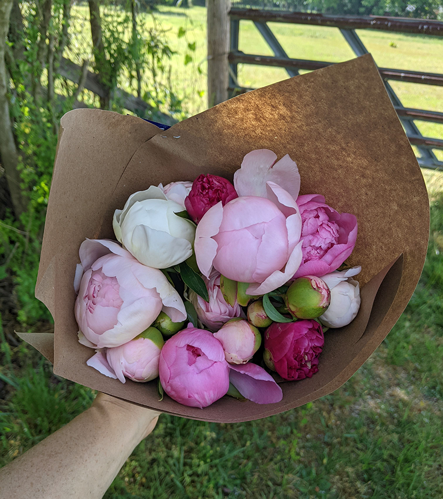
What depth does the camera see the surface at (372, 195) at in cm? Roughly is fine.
55 centimetres
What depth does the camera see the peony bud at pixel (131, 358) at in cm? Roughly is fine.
51 centimetres
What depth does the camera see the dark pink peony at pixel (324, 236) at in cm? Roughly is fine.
52 centimetres
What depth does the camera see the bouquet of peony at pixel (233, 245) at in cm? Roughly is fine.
48 centimetres
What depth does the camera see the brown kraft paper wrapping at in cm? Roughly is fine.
57 centimetres
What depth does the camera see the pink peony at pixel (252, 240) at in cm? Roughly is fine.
48 centimetres
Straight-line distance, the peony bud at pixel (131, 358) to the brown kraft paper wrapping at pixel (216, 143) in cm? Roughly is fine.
22 centimetres
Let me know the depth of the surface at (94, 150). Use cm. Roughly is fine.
56 centimetres
